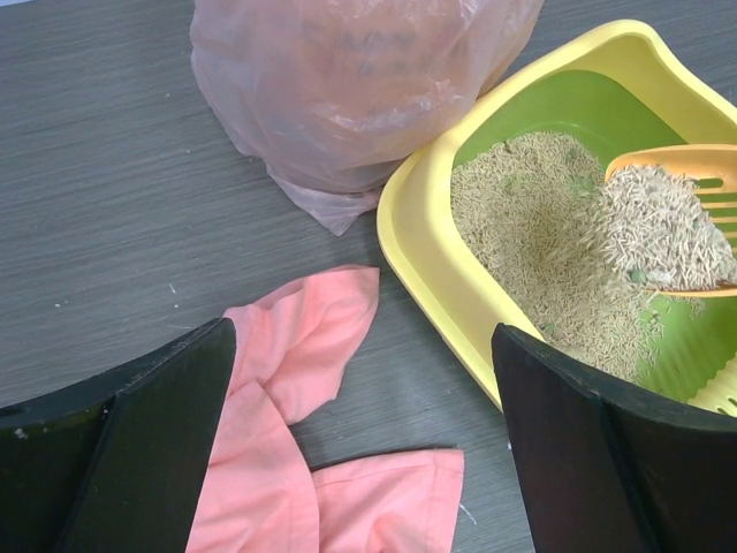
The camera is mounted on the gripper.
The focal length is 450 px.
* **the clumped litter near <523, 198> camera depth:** 44.7 cm
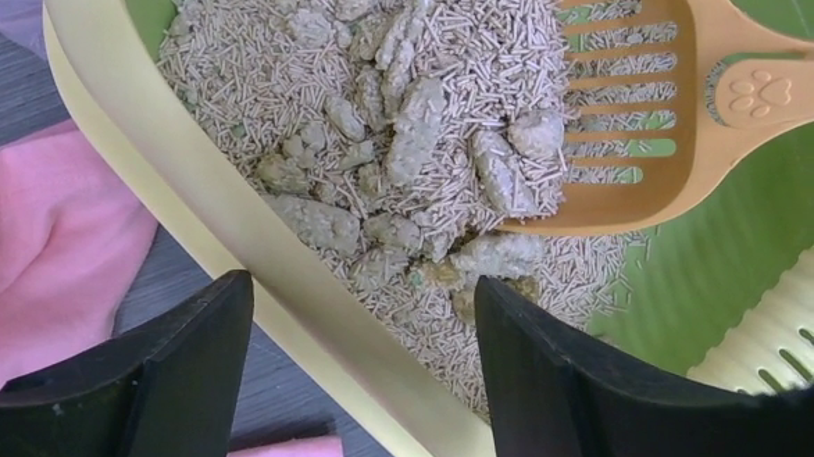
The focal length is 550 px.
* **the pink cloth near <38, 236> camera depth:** 24.3 cm
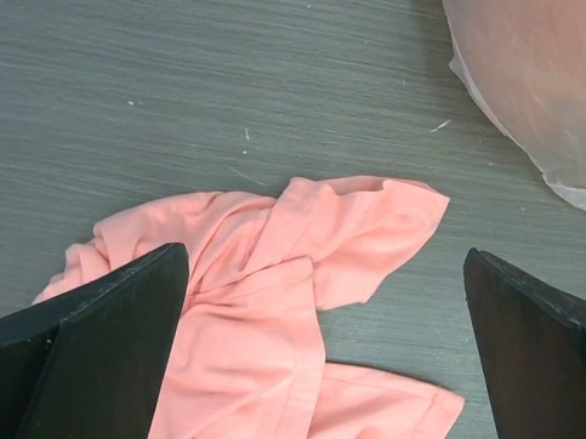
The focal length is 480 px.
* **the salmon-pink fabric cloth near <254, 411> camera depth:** 36.6 cm
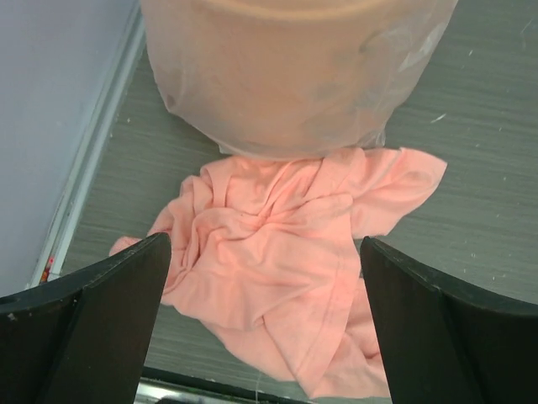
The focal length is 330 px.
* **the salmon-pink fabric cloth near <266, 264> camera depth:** 34.3 cm
